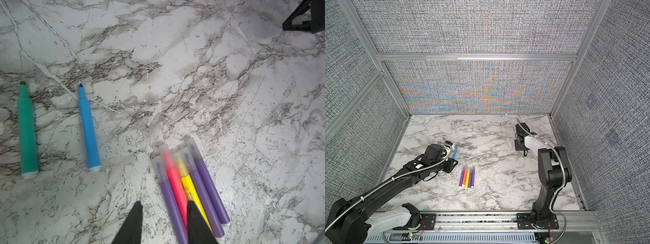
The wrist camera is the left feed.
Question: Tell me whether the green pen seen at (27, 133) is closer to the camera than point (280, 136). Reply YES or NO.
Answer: YES

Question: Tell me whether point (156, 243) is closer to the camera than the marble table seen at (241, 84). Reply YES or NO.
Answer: YES

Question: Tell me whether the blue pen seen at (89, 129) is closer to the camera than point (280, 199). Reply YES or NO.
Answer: YES

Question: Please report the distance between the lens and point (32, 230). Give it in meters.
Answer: Point (32, 230) has a depth from the camera of 0.164 m.

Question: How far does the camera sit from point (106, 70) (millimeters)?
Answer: Seen from the camera, point (106, 70) lies at a depth of 238 mm.

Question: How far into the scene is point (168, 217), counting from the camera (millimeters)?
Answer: Point (168, 217) is at a depth of 201 mm.

